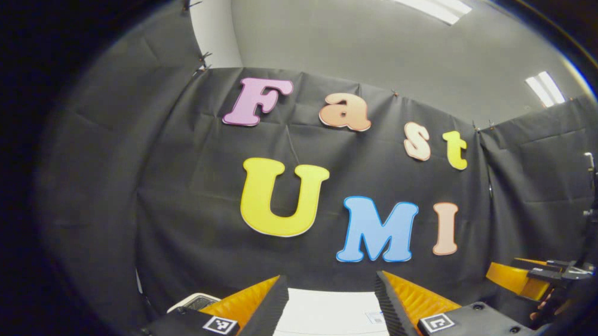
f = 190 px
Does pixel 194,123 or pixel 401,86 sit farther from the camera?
Pixel 401,86 is further away.
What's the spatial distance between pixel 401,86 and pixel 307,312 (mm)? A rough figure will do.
Just about 2341 millimeters.
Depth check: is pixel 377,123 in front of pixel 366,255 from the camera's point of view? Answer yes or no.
No.
